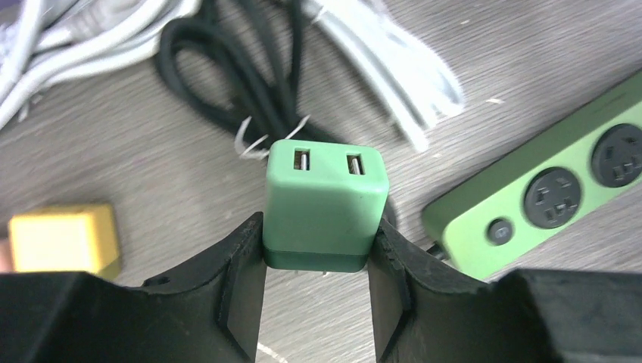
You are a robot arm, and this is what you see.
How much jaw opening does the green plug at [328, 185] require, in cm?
3.7 centimeters
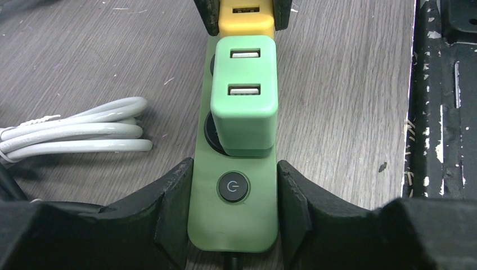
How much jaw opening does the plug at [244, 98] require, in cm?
2.5 centimeters
